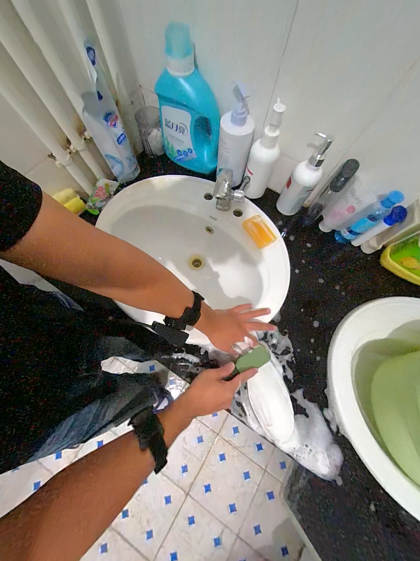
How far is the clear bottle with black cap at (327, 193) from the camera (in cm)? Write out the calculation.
Endpoints: (356, 159), (302, 225)
Physical span ≈ 21.6 cm
Span in pixels = √((356 − 302)² + (225 − 159)²) = 85 px
Focal length ≈ 190 px
Depth = focal length × physical span / span in pixels = 190 × 21.6 / 85 = 48.3 cm
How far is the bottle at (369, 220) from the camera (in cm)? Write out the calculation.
Endpoints: (337, 242), (402, 193)
Physical span ≈ 20.6 cm
Span in pixels = √((402 − 337)² + (242 − 193)²) = 81 px
Depth = focal length × physical span / span in pixels = 190 × 20.6 / 81 = 48.3 cm
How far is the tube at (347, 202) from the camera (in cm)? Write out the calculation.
Endpoints: (367, 179), (320, 229)
Physical span ≈ 17.9 cm
Span in pixels = √((367 − 320)² + (229 − 179)²) = 69 px
Depth = focal length × physical span / span in pixels = 190 × 17.9 / 69 = 49.3 cm
